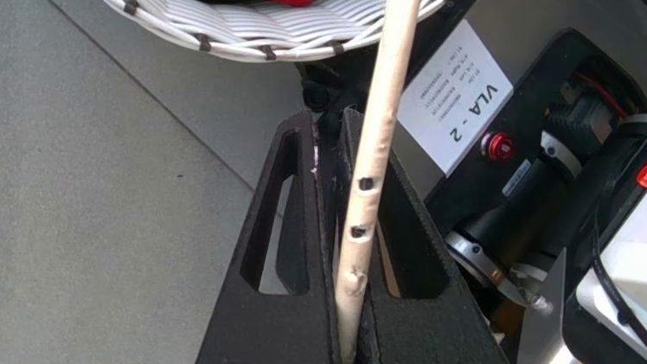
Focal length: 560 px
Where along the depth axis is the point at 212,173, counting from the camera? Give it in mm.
665
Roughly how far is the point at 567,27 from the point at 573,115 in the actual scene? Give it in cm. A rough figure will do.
10
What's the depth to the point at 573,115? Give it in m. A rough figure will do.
0.59
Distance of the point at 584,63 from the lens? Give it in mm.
564
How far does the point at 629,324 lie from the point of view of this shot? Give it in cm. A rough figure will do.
35
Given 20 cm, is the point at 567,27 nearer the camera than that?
No.
